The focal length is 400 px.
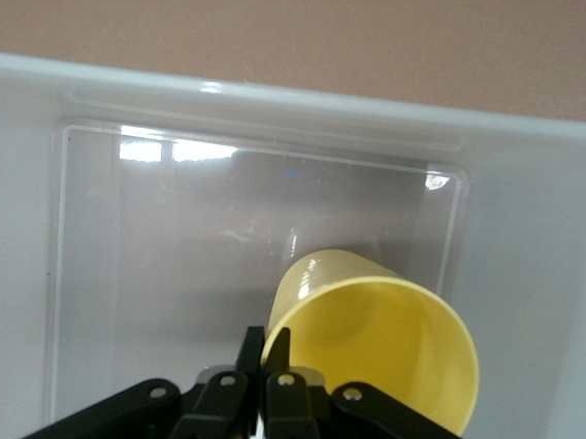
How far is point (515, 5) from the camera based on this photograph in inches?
7.80

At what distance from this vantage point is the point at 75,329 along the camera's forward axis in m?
0.224

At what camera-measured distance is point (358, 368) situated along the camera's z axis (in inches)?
7.83

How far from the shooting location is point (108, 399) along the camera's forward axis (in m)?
0.108

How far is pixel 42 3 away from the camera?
0.665 feet

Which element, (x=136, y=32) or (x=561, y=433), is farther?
(x=561, y=433)

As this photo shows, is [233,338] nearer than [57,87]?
No

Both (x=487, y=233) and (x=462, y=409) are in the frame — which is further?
(x=487, y=233)

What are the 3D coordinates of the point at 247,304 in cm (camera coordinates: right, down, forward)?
(-2.5, 4.7, 22.1)

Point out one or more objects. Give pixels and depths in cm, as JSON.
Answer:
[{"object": "cup", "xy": [381, 340], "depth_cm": 20.0}]

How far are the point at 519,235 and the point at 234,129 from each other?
0.161 meters

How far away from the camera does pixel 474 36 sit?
7.90 inches

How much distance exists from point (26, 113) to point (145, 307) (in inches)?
4.57

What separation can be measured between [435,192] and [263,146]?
0.094m

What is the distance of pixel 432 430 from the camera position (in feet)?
0.317

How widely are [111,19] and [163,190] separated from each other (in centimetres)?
9.2

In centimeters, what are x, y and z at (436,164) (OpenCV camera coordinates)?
(7.5, -2.9, 20.7)

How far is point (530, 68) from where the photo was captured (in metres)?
0.202
